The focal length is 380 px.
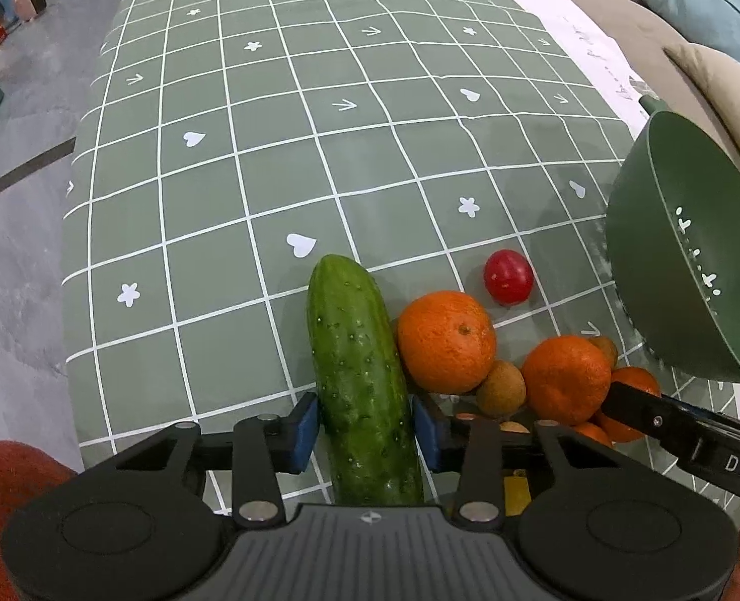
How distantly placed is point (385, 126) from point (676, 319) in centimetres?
20.6

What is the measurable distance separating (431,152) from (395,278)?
91mm

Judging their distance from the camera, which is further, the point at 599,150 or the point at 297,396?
the point at 599,150

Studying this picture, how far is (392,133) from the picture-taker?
22.3 cm

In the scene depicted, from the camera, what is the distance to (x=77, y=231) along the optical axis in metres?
0.176

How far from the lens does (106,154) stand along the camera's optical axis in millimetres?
194

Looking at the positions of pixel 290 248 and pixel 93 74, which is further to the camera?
pixel 93 74

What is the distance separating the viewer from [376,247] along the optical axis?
0.198 m

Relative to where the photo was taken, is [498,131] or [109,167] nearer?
[109,167]

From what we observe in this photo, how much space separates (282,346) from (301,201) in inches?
3.16

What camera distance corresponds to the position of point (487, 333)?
0.511ft

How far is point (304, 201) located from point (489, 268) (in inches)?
4.15

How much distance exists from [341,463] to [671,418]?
144mm

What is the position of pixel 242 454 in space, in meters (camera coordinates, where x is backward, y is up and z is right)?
(-0.079, -0.036, -0.030)

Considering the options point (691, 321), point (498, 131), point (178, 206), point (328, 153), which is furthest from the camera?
point (498, 131)

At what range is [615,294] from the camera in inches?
8.34

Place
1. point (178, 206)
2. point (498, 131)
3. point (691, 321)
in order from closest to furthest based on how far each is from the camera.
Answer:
point (691, 321) < point (178, 206) < point (498, 131)

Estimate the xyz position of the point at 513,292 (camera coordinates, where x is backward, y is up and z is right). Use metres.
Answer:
(-0.183, 0.004, 0.073)

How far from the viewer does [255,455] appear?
79mm

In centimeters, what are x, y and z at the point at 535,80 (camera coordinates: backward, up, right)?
(-27.0, 19.8, 14.7)

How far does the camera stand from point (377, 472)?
13.1cm

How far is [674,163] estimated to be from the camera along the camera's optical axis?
0.665 ft

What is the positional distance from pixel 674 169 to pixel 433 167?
201mm
